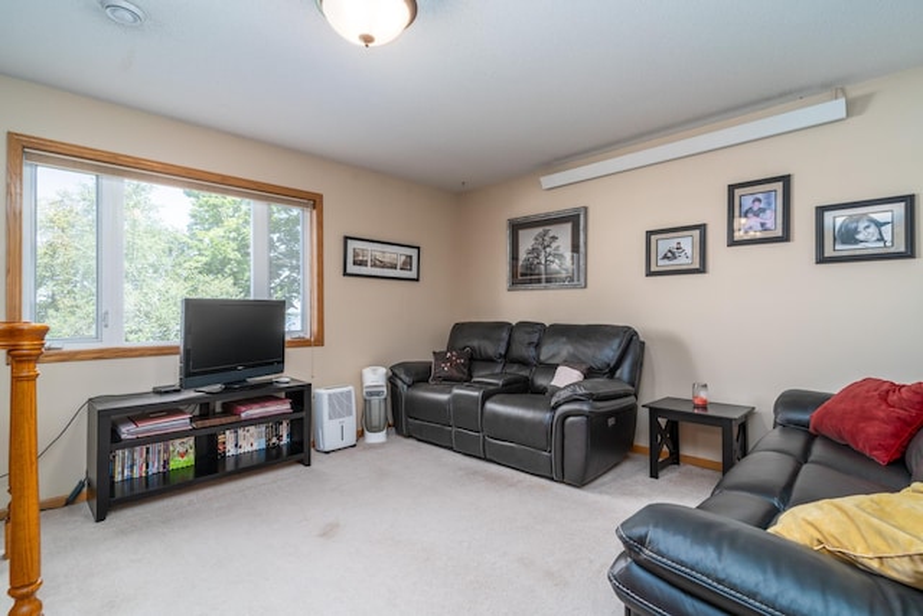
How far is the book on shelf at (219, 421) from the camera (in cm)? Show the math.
Edge pixels: (192, 425), (240, 417)
Physical span ≈ 33.0 cm
Apparent span = √((240 - 192)² + (425 - 417)²) = 49 px
Focal length ≈ 440 px
Distance = focal length × physical span / apparent span = 440 × 33.0 / 49 = 296.3 cm
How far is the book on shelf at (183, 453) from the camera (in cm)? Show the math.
Edge pixels: (182, 438), (182, 468)
Physical span ≈ 20.5 cm
Apparent span = 468 - 438 = 30 px
Distance = focal length × physical span / apparent span = 440 × 20.5 / 30 = 300.7 cm
